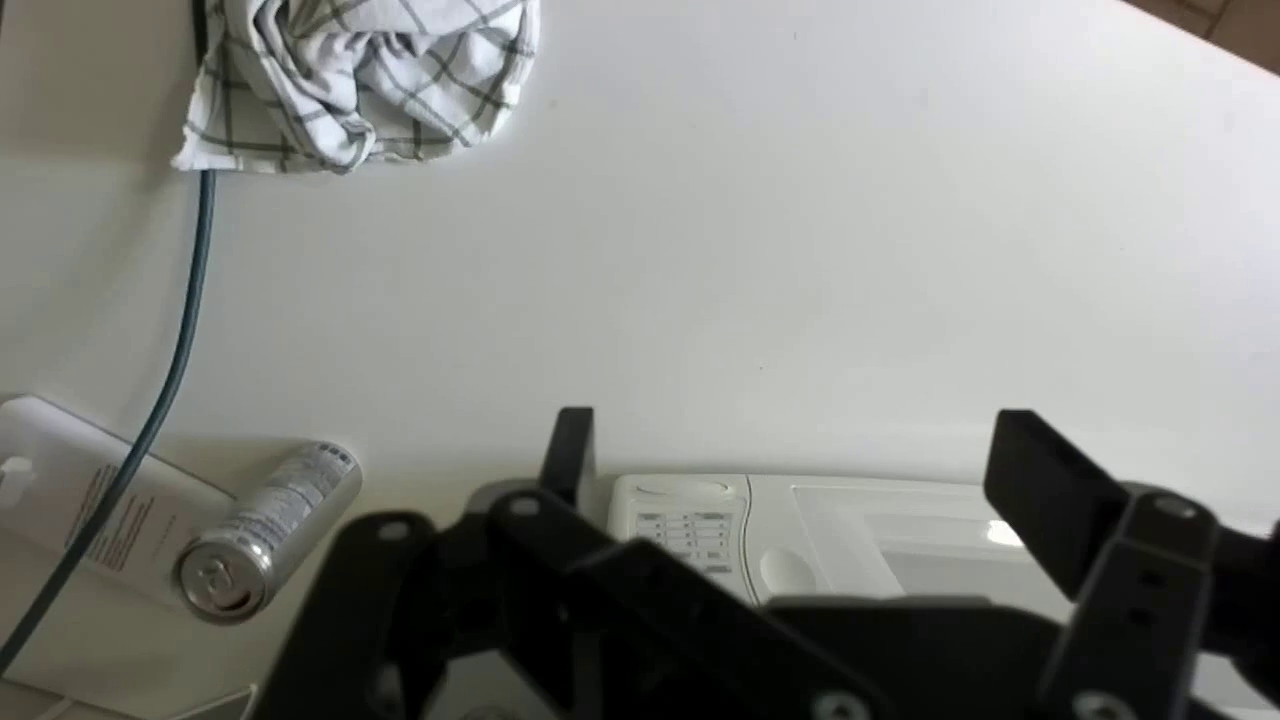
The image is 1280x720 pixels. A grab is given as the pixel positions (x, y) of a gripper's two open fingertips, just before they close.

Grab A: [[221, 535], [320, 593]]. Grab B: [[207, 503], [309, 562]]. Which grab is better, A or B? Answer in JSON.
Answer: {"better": "B", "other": "finger_hits_object"}

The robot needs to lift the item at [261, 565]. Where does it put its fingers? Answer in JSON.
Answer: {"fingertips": [[193, 516], [296, 596]]}

